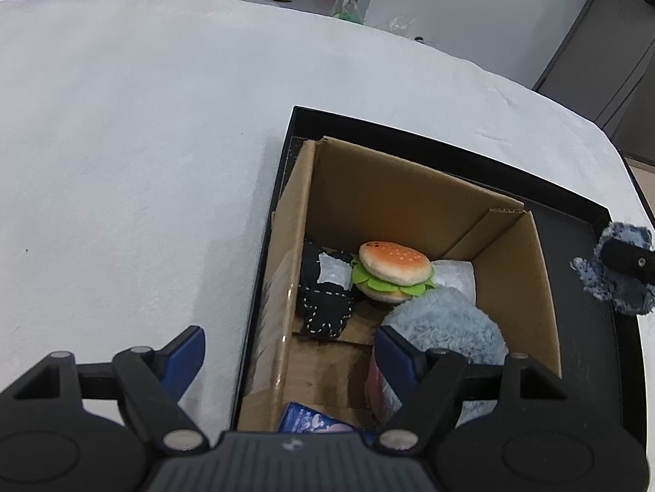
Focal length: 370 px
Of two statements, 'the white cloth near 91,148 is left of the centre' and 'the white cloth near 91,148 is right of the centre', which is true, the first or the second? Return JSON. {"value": "the first"}
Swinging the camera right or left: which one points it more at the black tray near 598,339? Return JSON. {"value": "right"}
